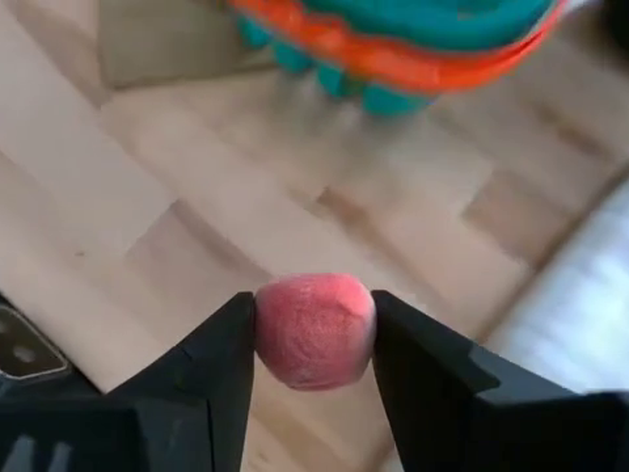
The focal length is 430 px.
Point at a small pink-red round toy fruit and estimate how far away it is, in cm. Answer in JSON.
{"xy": [313, 332], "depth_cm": 9.4}
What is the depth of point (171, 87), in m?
0.240
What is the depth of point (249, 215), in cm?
22.2
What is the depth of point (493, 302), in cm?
21.2
